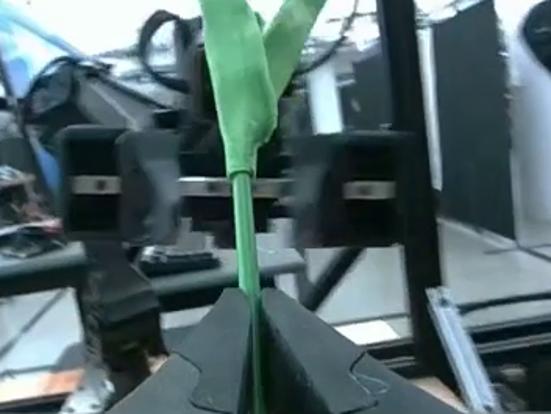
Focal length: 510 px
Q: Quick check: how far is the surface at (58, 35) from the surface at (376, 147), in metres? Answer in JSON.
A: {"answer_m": 1.182}
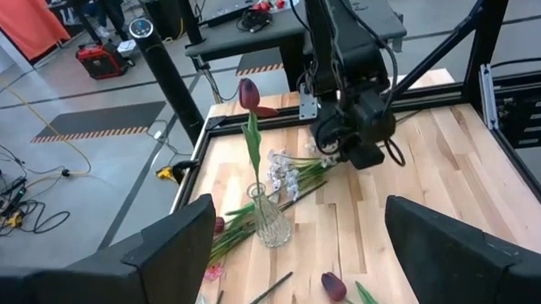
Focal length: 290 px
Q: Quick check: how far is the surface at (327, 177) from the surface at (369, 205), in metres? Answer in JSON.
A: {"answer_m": 0.118}
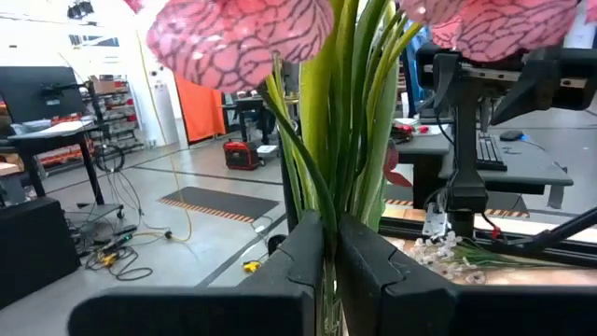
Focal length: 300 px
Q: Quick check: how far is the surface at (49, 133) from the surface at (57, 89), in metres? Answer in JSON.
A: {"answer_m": 0.400}
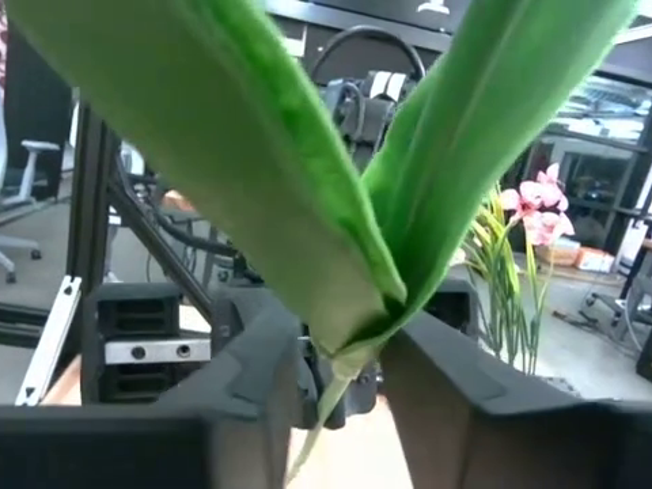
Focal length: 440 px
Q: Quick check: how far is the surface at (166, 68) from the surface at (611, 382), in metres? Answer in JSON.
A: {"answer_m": 3.476}
